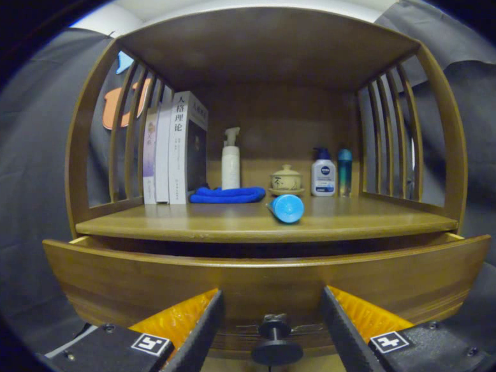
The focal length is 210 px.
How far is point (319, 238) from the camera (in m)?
0.195
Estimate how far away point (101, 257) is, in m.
0.130
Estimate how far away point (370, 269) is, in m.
0.140
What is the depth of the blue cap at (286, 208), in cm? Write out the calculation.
True span ≈ 3.3 cm
Opposite edges: (272, 208), (303, 208)
Apparent span = 303 - 272 = 31 px
Distance = focal length * true span / apparent span = 210 * 3.3 / 31 = 22.4 cm
